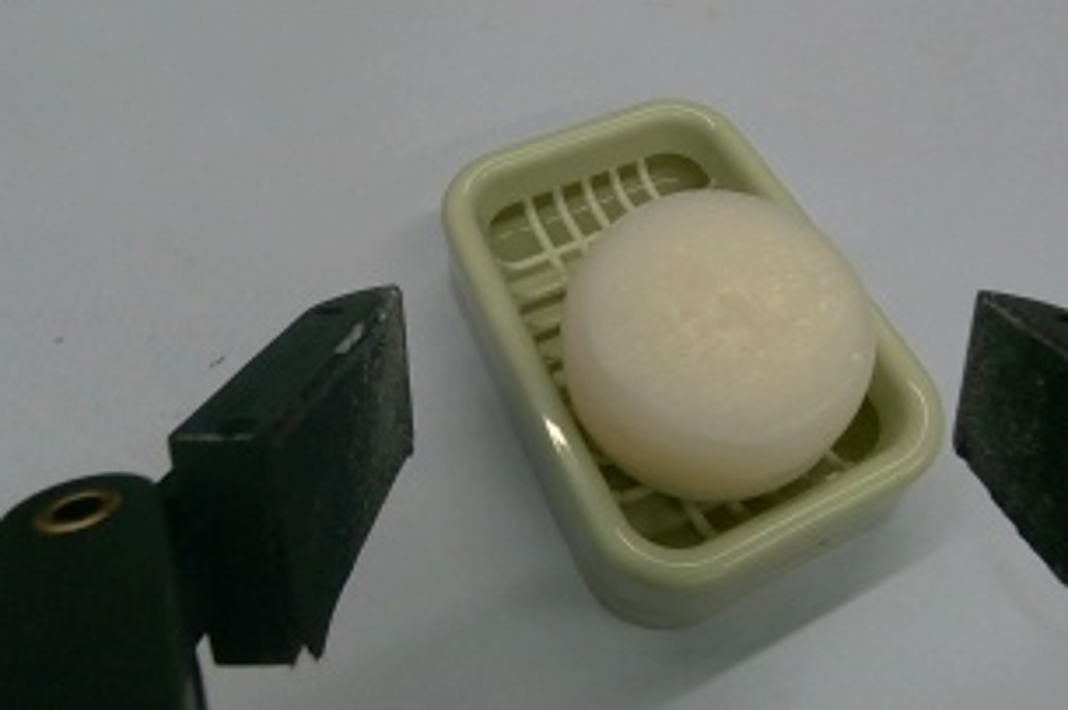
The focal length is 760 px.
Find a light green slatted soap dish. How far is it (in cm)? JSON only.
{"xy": [516, 194], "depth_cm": 20.4}
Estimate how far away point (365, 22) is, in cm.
27.3
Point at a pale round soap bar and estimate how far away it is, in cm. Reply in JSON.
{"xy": [719, 344], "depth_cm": 15.0}
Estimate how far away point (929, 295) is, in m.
0.221
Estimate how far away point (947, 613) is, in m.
0.173
